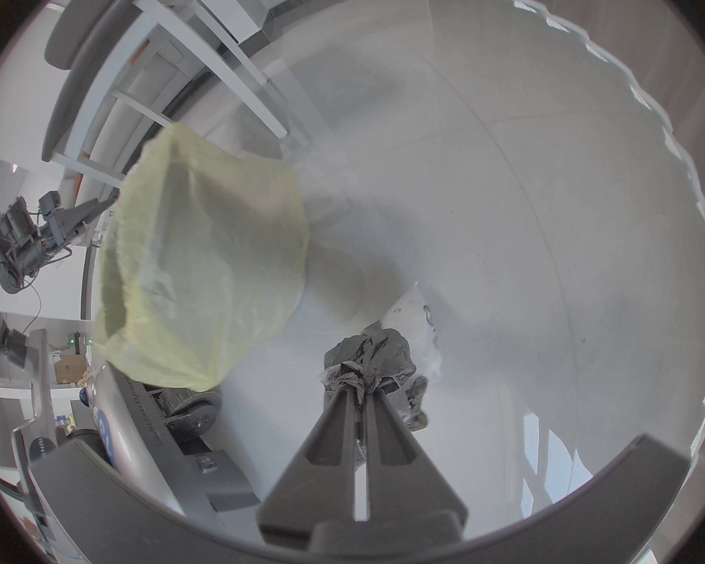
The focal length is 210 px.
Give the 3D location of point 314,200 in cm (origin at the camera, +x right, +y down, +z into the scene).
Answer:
(-6.7, -14.4, 34.6)

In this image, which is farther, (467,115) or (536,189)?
(467,115)

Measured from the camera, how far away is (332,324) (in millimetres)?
310

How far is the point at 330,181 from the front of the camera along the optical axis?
13.34 inches

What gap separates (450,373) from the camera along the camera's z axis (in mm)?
244

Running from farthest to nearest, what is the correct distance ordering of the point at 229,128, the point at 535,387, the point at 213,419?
the point at 229,128 → the point at 213,419 → the point at 535,387

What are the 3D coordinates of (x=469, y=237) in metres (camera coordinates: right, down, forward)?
(0.160, -0.061, 0.254)

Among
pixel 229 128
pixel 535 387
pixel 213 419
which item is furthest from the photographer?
pixel 229 128

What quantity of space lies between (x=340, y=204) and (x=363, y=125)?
0.17m

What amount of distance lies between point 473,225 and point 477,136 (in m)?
0.16

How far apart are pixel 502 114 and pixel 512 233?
230mm

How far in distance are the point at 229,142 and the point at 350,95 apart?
1.279 ft

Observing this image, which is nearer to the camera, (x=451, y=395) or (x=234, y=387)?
(x=451, y=395)

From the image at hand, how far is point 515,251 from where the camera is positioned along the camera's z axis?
0.754 feet

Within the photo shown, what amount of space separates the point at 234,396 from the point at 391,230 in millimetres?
445

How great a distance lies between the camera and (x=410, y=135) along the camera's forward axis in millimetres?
297

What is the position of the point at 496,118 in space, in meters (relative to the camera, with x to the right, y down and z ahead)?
(0.246, -0.282, 0.246)

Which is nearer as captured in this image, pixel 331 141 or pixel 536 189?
pixel 536 189

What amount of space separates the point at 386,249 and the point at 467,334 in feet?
0.53

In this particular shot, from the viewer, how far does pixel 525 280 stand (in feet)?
0.73

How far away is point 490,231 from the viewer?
0.24m

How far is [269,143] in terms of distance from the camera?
416 mm

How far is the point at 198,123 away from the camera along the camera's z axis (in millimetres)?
639
